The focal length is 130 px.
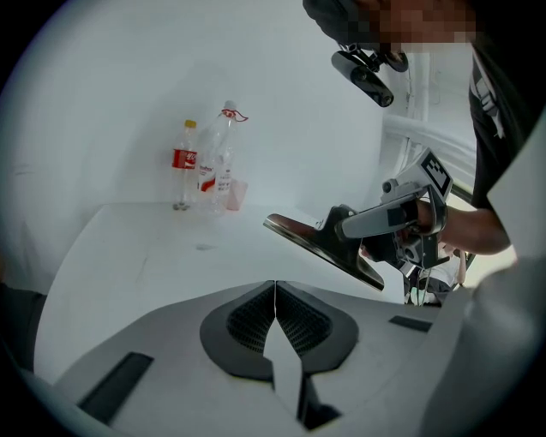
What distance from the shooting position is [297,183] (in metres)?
0.69

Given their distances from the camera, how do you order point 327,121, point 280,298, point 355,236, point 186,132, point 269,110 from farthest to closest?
point 327,121 > point 269,110 > point 186,132 > point 355,236 > point 280,298

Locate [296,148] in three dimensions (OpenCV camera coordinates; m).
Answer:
(0.107, -0.325, 0.552)

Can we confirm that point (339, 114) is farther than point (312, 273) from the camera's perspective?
Yes

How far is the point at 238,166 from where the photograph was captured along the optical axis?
0.45m

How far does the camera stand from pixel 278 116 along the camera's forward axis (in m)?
0.43

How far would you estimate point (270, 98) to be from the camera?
375 millimetres

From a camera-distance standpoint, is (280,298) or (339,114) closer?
(280,298)

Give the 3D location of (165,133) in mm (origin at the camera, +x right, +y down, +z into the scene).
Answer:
(-305, -240, 262)

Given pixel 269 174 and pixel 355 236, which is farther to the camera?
pixel 269 174

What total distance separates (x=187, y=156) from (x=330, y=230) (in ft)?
1.32

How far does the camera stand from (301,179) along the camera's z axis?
2.229ft

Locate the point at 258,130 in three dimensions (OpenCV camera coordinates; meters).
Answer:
(-0.056, -0.332, 0.431)

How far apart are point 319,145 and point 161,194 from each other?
700 millimetres

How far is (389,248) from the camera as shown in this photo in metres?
0.15

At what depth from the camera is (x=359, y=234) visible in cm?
13.0

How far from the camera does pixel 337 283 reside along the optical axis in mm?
303

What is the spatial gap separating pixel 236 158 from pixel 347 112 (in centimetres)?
69.4

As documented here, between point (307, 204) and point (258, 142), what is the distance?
49.7 cm

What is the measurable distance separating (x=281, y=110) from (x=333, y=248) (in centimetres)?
54.3

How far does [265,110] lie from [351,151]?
0.67 metres

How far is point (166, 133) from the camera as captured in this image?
0.27 metres

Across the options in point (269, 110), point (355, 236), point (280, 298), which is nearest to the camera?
point (280, 298)
